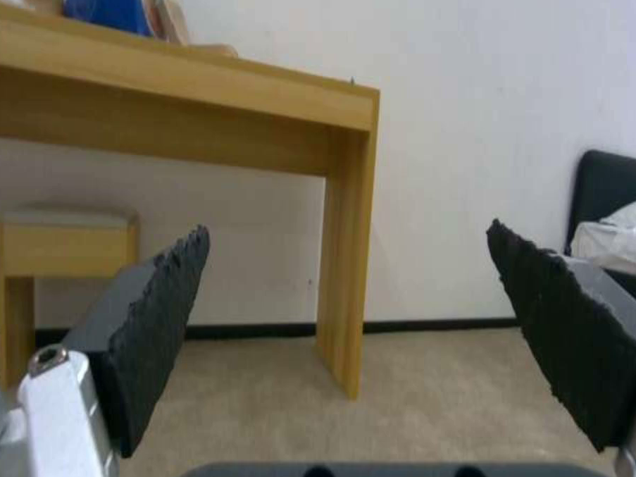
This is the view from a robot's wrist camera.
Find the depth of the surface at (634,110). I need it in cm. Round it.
207

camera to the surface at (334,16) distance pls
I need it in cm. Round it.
147

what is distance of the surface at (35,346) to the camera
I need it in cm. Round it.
122

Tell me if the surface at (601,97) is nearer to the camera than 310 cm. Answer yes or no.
Yes

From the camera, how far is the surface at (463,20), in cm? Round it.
164

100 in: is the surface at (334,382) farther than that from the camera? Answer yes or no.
No

